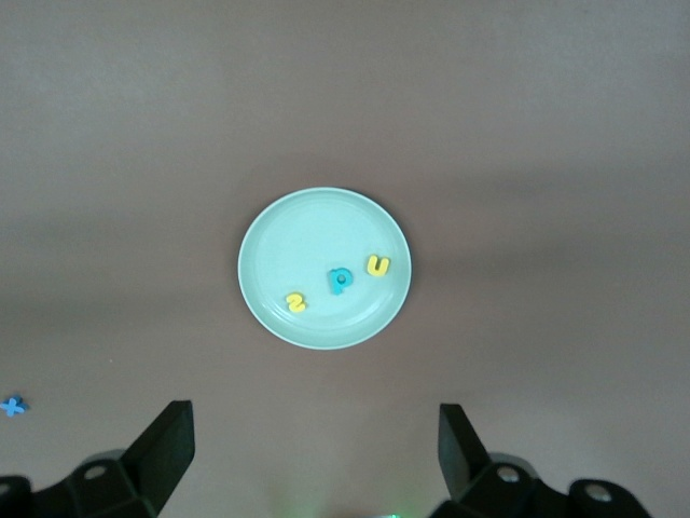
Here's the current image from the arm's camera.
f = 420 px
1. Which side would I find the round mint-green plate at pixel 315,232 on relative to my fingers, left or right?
left
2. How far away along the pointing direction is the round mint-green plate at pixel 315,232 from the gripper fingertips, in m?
0.328
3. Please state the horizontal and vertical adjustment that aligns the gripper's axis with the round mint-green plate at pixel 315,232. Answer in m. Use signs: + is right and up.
(-0.023, 0.055)
